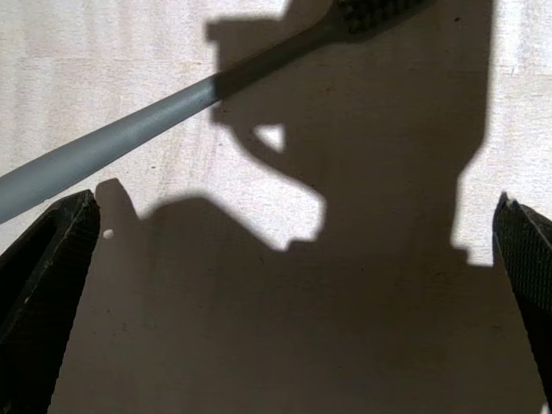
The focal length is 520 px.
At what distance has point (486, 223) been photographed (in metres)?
0.129

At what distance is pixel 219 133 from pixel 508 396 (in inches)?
4.09

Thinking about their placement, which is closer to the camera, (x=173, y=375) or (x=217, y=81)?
(x=217, y=81)

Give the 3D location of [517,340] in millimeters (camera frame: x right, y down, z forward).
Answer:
(63, 35, 135)

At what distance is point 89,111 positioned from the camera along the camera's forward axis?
135 mm

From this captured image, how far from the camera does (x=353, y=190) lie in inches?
5.17

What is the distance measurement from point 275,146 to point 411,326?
0.195 ft

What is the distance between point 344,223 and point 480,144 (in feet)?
0.122

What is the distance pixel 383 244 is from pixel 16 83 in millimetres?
105

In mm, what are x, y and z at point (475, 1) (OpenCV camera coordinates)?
(44, -45, 119)

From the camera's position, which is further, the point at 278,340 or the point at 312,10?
the point at 278,340

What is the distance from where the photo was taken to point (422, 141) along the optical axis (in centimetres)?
12.7

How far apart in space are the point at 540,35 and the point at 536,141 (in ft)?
0.077

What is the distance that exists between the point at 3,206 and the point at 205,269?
60 millimetres

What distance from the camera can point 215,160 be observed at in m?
0.134

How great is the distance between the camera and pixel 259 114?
13.0 cm

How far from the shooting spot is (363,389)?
0.473ft

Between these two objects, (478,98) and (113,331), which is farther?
(113,331)

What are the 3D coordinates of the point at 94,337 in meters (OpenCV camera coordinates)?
(-0.054, 0.039, 0.150)

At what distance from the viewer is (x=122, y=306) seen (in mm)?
147

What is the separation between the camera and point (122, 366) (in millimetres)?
152
